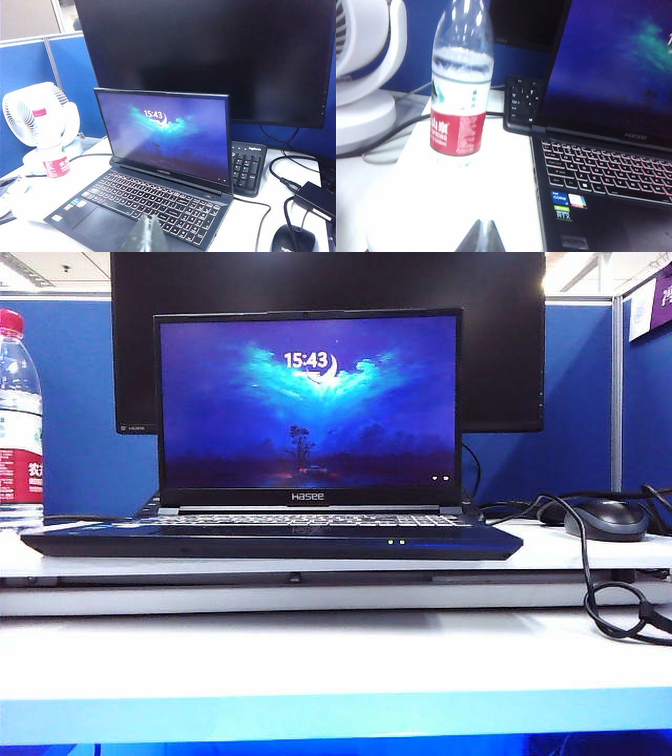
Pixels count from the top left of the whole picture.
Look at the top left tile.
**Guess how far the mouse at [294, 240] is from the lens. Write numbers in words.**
thirty-nine centimetres

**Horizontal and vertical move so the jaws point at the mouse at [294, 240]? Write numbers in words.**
right twenty centimetres, down twenty-eight centimetres

